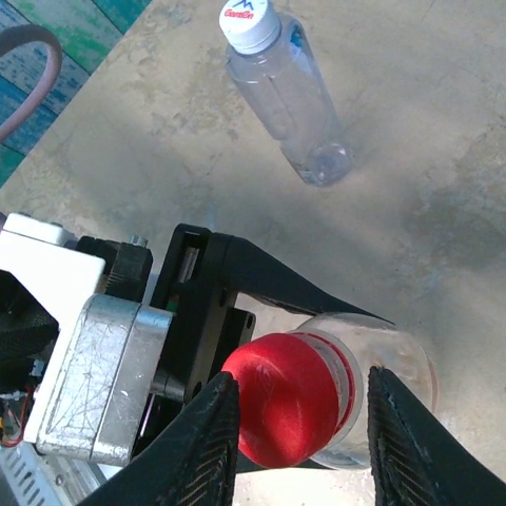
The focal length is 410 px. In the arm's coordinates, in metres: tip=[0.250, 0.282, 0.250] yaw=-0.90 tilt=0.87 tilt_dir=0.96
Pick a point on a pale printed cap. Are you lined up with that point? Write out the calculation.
Pale printed cap: pixel (248, 23)
Where the gripper would land if it went straight down: (305, 391)
Gap right in the image ≈ -0.053 m
Gap up in the image ≈ 0.197 m
Image right, in the arm's axes = (cos(yaw), sin(yaw)) = (cos(-0.90), sin(-0.90)) = (0.622, -0.783)
Image up, in the arm's axes = (-sin(yaw), cos(yaw)) = (0.783, 0.622)
Move = gap right × image right + gap up × image up = -0.053 × (0.622, -0.783) + 0.197 × (0.783, 0.622) = (0.121, 0.164) m
Target = tip + move = (0.250, 0.282) + (0.121, 0.164) = (0.371, 0.446) m
Length of the move = √(0.121² + 0.164²) = 0.204 m
Lined up (within 0.02 m)? 0.204 ≥ 0.02, so no
